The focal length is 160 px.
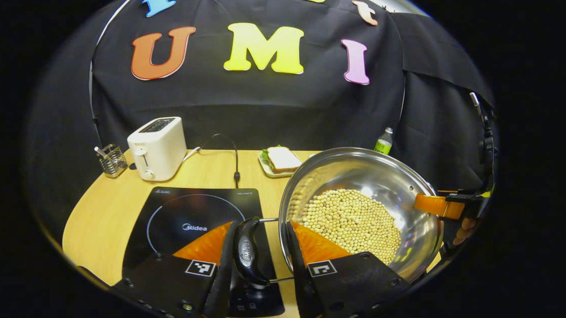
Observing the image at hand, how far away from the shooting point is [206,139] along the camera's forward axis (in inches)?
25.24

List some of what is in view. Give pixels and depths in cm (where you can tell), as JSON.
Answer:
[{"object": "sandwich plate", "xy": [281, 159], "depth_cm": 52.0}, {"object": "black induction cooktop", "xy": [187, 212], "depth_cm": 25.5}, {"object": "white toaster", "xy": [156, 147], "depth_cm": 31.7}, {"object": "steel pot", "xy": [363, 172], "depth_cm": 24.1}, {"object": "wire basket", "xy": [110, 159]}, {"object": "black cable", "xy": [237, 176]}]

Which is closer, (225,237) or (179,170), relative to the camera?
(225,237)

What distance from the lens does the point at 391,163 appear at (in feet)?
0.757

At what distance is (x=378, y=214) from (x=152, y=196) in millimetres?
444

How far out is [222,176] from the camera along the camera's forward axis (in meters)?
0.452

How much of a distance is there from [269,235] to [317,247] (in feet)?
0.658

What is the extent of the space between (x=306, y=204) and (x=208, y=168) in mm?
391

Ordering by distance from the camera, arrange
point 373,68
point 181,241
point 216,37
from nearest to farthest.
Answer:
point 181,241, point 216,37, point 373,68

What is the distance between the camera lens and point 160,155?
33.5cm

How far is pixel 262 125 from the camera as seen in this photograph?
689 millimetres

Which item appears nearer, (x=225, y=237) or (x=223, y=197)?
(x=225, y=237)

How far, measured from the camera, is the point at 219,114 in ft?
2.003

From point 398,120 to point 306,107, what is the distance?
0.579 meters

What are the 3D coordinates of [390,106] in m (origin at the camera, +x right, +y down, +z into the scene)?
(0.613, -0.319, 0.710)

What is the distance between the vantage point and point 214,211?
0.271 metres

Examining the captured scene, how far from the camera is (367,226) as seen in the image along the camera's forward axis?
0.184 metres

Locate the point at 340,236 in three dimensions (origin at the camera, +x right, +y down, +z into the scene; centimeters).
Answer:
(7.4, 10.9, 17.0)
